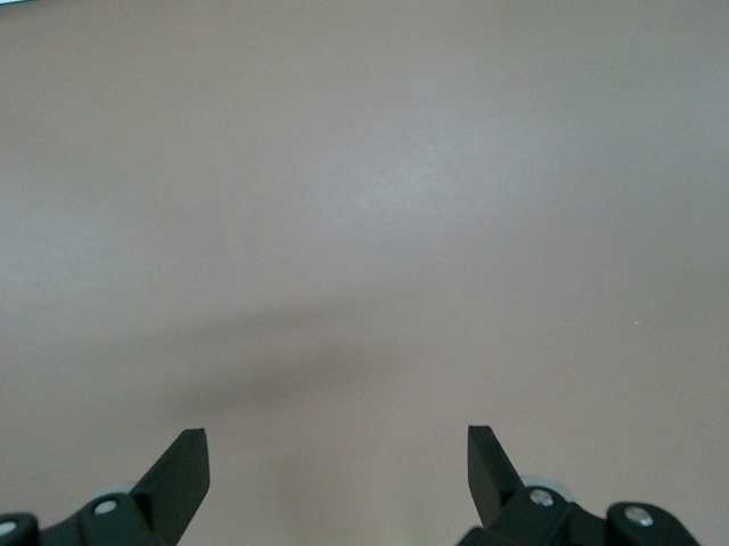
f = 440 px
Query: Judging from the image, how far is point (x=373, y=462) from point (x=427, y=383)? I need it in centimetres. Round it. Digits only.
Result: 14
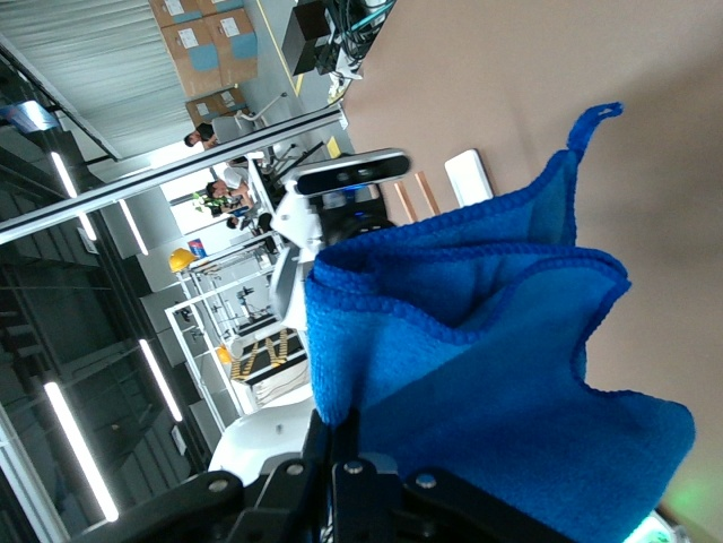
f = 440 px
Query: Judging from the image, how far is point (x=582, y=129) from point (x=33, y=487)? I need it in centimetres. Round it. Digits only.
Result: 136
